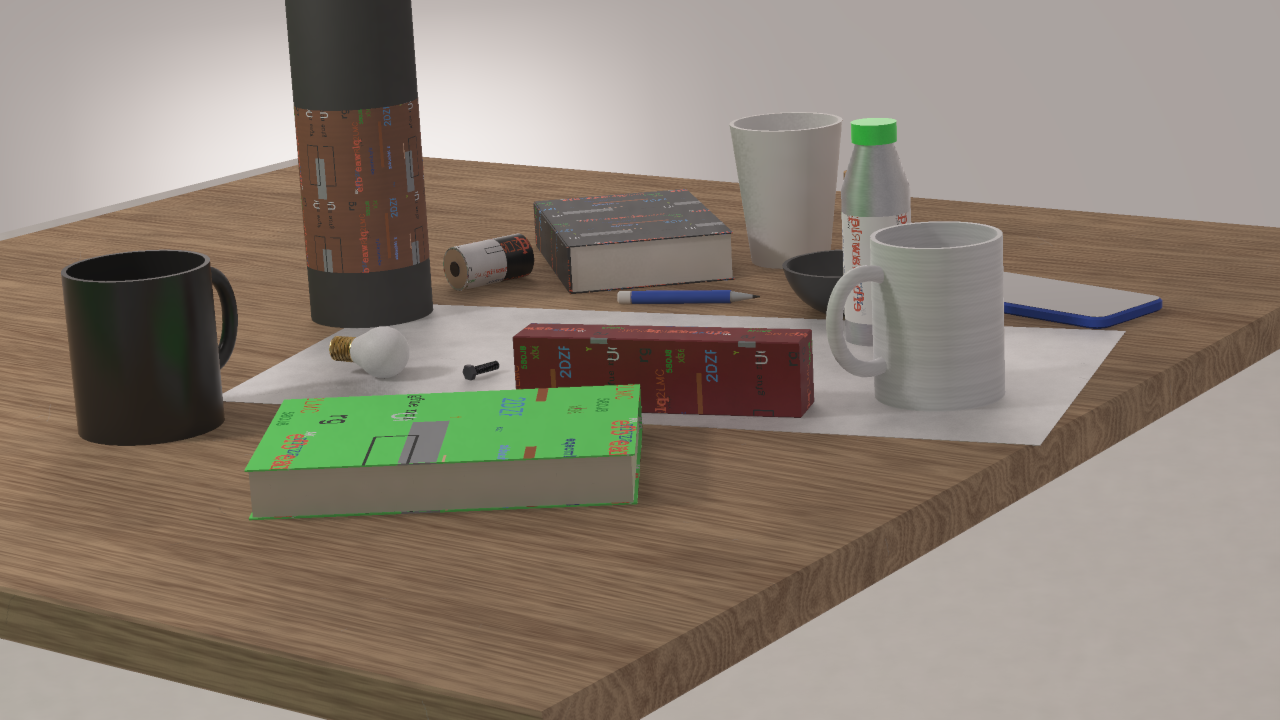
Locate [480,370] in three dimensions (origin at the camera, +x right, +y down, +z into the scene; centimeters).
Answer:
(-10.3, 0.7, 172.3)

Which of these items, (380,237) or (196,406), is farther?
(380,237)

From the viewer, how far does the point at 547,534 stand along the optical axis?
1404mm

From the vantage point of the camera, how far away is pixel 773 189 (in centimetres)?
197.0

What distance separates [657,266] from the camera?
195.4 cm

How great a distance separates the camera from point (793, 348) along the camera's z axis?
1584mm

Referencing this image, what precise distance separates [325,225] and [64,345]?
203 millimetres

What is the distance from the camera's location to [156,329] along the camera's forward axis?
1.595 metres

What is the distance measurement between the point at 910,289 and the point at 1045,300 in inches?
10.48

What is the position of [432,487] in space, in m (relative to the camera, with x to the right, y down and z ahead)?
(-0.113, 0.070, 1.448)

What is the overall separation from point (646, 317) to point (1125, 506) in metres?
2.626

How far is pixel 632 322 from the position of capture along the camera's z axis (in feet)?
6.069

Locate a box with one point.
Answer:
(675,366)

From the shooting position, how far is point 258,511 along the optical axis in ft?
4.769

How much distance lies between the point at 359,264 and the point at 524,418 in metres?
0.380

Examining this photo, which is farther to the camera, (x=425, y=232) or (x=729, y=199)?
(x=729, y=199)

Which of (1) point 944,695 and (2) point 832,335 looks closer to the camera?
(2) point 832,335

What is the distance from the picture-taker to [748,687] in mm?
3663

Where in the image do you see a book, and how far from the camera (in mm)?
(632, 241), 1944 mm
